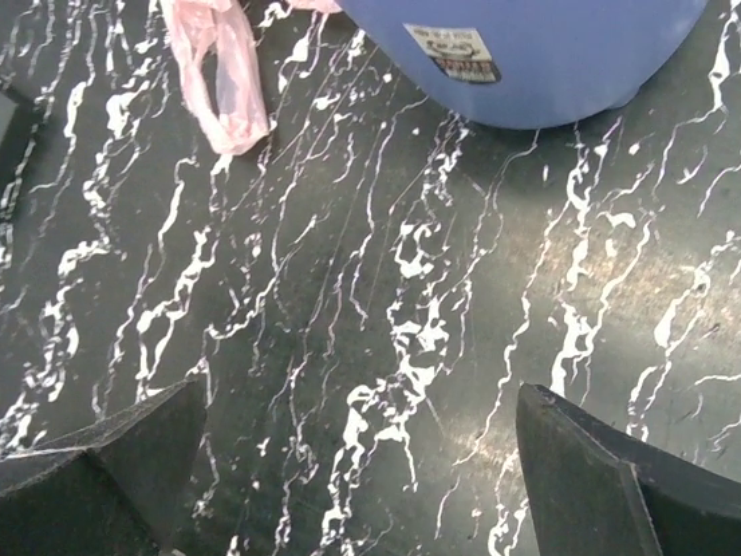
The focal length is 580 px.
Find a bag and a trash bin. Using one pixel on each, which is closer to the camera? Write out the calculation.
Bag: at (220, 34), depth ≈ 46.9 cm
Trash bin: at (528, 63), depth ≈ 25.5 cm
Depths: 25.5 < 46.9
Closer to the camera: trash bin
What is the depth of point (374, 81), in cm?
45.0
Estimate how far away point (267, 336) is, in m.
0.487
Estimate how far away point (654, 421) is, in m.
0.393
